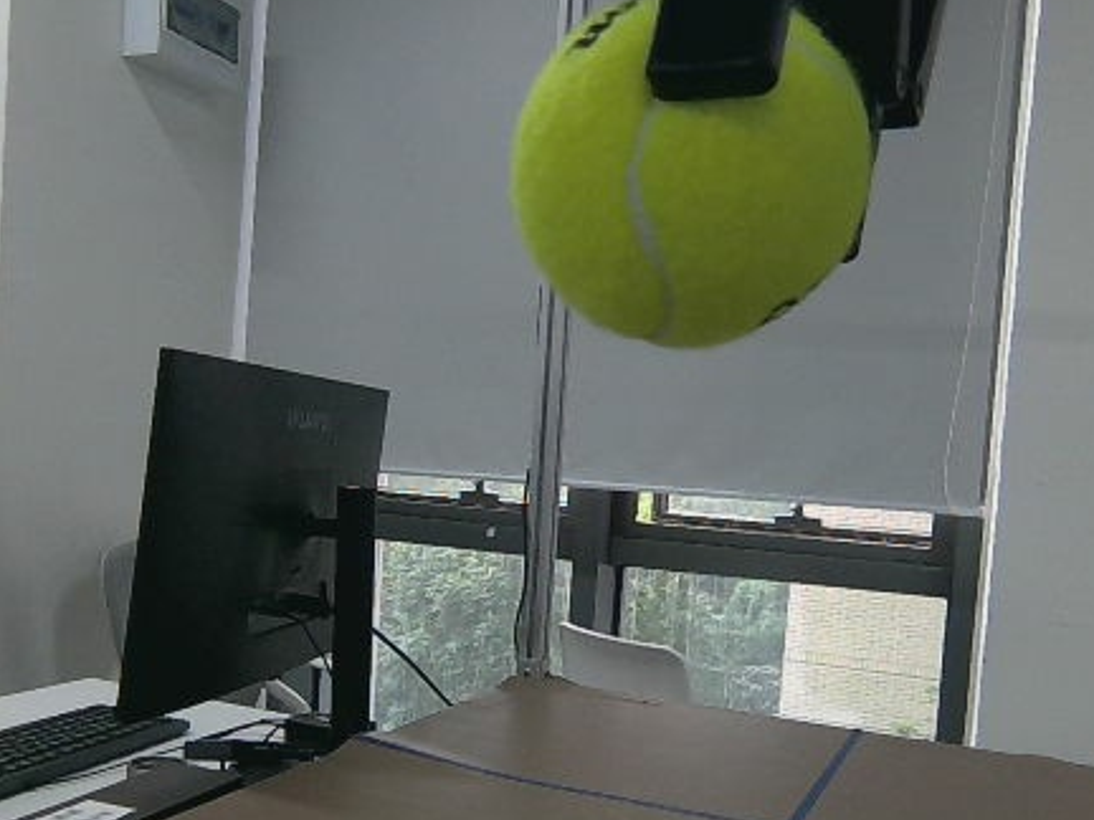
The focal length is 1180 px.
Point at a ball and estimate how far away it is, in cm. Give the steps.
Pixel: (682, 221)
Edge pixels: (514, 155), (866, 192)
Size in pixels = sqrt((866 - 514)^2 + (192 - 155)^2) = 354 px
Real size ≈ 6.7 cm
Distance from the camera = focal length * real size / size in pixels = 1180 * 6.7 / 354 = 22.3 cm
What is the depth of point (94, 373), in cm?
242.7
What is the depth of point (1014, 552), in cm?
228.1
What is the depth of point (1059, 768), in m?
1.169
